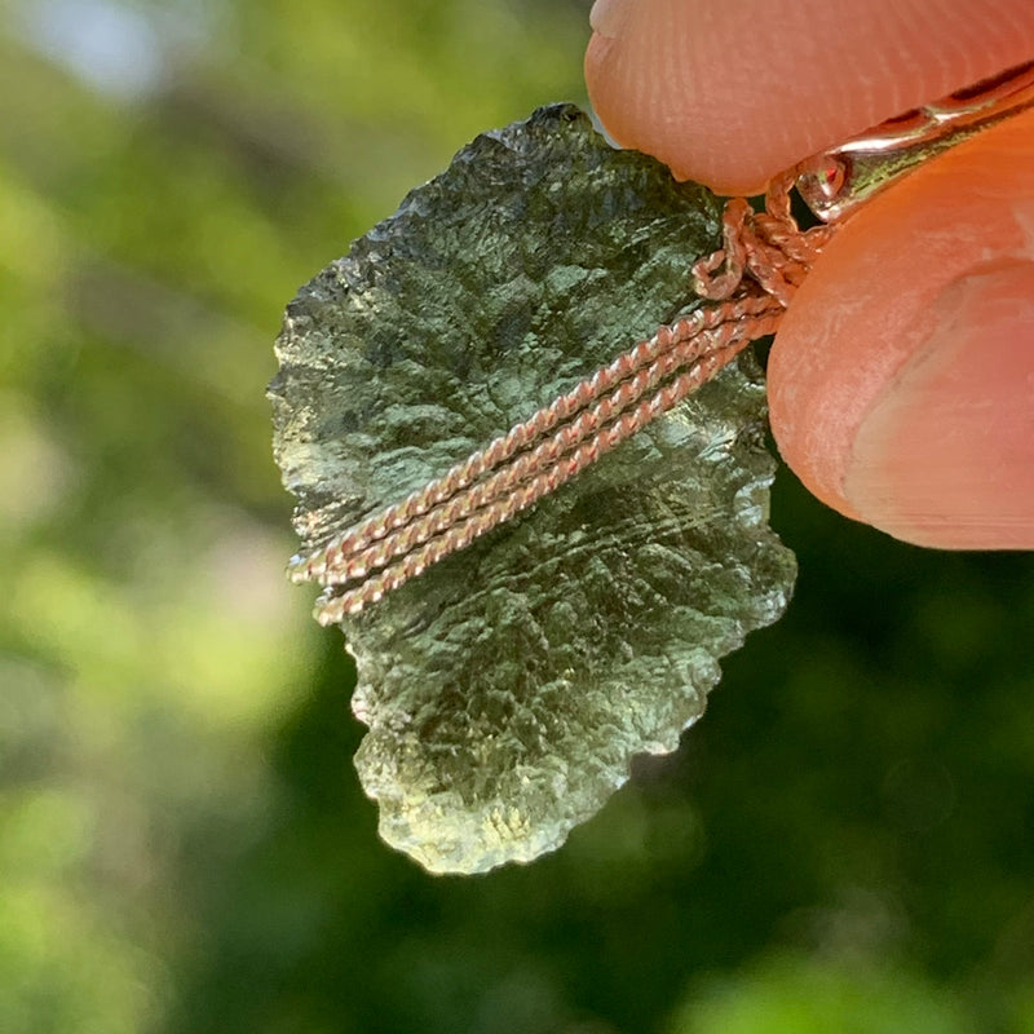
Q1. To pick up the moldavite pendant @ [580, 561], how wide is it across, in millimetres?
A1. To fit around the moldavite pendant @ [580, 561], the fingers should spread 18 mm.

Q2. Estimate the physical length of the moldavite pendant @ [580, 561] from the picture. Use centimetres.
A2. A ruler laid along the moldavite pendant @ [580, 561] would read about 2.7 cm.

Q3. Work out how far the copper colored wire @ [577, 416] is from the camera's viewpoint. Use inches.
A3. From the viewpoint of this photo, the copper colored wire @ [577, 416] is 2.5 in away.

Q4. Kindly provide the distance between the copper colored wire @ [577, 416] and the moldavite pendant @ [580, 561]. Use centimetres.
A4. The direct distance between the copper colored wire @ [577, 416] and the moldavite pendant @ [580, 561] works out to 0.5 cm.

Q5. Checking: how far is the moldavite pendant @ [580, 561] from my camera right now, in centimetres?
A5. Relative to the camera, the moldavite pendant @ [580, 561] sits at a depth of 6.5 cm.

